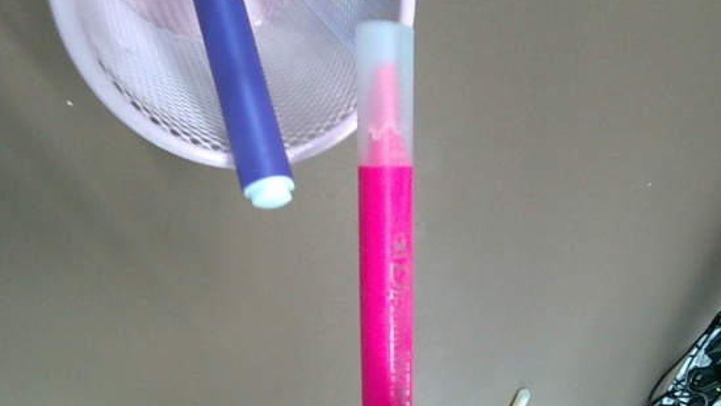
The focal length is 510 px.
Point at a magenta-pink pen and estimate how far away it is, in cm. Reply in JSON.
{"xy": [384, 41], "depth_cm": 12.5}
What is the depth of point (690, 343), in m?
0.932
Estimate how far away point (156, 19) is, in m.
0.203
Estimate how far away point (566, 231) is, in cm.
46.1
